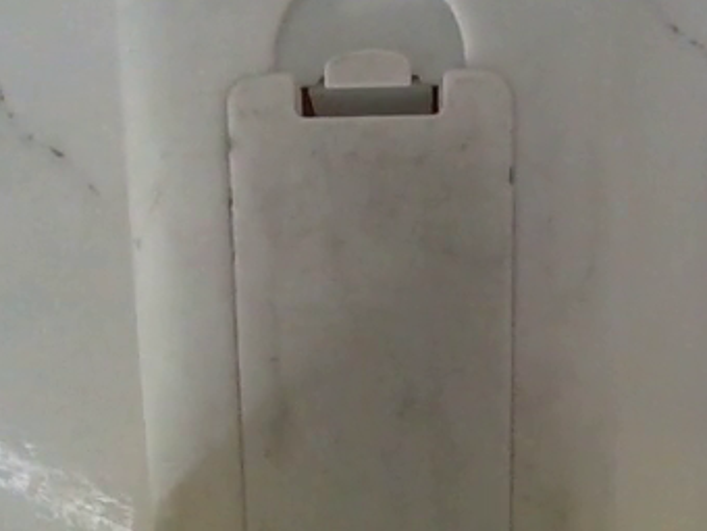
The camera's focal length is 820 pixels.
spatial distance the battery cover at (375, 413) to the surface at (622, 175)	41 millimeters
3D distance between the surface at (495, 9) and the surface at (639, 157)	30 millimeters
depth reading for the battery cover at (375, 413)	73 millimeters
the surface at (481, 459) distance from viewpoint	74 millimeters
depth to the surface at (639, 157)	91 millimeters
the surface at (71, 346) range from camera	99 millimeters
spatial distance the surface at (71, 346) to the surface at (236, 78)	44 millimeters
